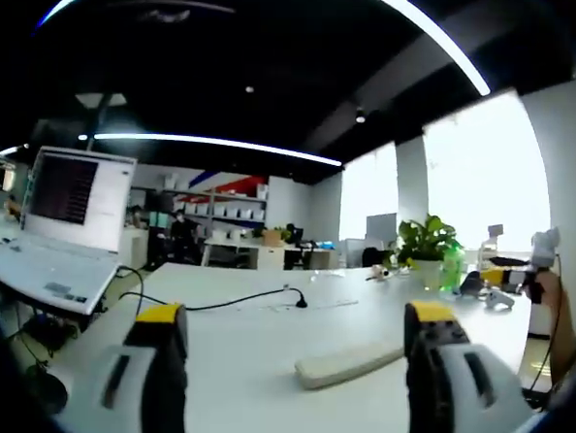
### Camera-to-white table at (241, 336) range? Use a full sentence.
From the lens, the white table at (241, 336) is about 1.2 feet away.

### Compute the depth of the point at (227, 366) in camera coordinates. Use a full sentence.
The point at (227, 366) has a depth from the camera of 0.8 feet.

### How much distance separates the camera from the point at (382, 171)? Use a full sentence.
The estimated depth of the point at (382, 171) from the camera is 11.0 feet.

### The point at (141, 190) or the point at (208, 299): which one is nearer the camera? Use a full sentence.
Of the point at (141, 190) and the point at (208, 299), the camera is closer to the point at (208, 299).

